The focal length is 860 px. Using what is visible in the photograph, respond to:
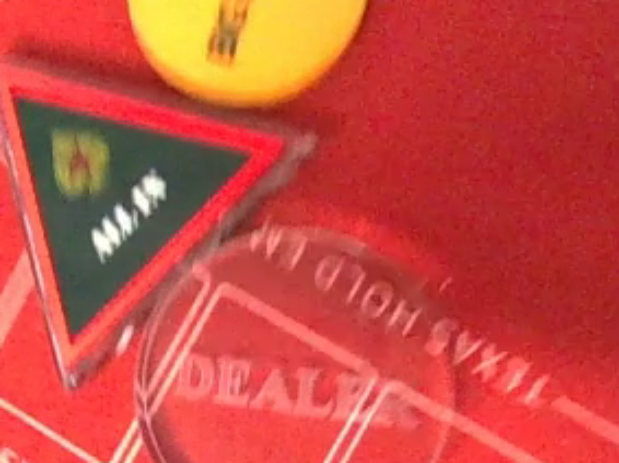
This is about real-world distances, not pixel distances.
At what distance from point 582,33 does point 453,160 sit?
0.034 meters

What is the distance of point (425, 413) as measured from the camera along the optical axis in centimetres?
16.4

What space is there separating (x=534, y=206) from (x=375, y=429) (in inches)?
2.07

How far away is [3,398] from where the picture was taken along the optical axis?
0.577 feet

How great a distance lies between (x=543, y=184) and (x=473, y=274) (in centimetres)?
2.2

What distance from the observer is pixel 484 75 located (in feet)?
0.547

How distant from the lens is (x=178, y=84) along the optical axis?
0.174 m

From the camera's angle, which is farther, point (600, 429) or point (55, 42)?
point (55, 42)

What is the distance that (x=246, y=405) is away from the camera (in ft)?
0.553

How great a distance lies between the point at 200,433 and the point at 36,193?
0.190ft

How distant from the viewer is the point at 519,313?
16.3cm

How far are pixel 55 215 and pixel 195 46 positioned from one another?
4.3 centimetres

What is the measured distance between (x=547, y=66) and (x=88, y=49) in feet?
0.303

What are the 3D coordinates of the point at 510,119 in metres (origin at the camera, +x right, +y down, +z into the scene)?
(0.038, -0.021, 0.165)

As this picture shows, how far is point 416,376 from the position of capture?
16.5 centimetres

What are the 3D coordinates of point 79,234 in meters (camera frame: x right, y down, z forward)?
(-0.045, 0.001, 0.167)

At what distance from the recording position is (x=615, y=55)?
164mm

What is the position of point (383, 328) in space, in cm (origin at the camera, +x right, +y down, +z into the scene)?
(1.4, 1.9, 16.6)

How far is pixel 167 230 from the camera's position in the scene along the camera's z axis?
6.46 inches
